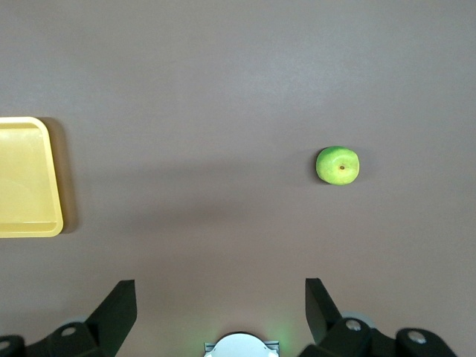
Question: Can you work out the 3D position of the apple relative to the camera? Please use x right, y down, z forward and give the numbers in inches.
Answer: (7.4, -1.0, 21.6)

